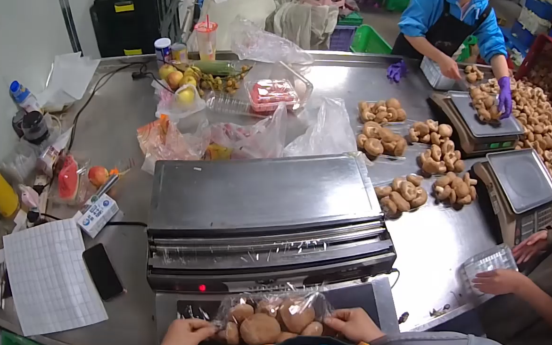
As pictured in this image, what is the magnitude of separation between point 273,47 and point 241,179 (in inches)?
26.93

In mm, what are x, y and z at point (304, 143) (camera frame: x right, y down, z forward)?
(88, -90, 886)

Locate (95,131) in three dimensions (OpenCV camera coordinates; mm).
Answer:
(-668, -122, 916)

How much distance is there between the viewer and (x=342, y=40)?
212.7cm

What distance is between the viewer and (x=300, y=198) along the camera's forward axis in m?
0.61

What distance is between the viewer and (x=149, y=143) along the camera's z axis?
787mm

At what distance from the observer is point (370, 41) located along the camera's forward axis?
110.98 inches

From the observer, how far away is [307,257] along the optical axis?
0.53m

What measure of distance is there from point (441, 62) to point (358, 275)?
39.28 inches

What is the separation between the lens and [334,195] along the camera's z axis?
2.039 feet

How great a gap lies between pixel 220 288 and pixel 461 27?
4.722 feet

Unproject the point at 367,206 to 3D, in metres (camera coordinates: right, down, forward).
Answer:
(0.195, 0.077, 0.605)

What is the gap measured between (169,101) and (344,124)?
601mm

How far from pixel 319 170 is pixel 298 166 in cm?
4.8

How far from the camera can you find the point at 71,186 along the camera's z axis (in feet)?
2.27

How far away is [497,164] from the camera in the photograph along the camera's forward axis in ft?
2.71

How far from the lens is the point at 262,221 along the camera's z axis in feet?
1.87
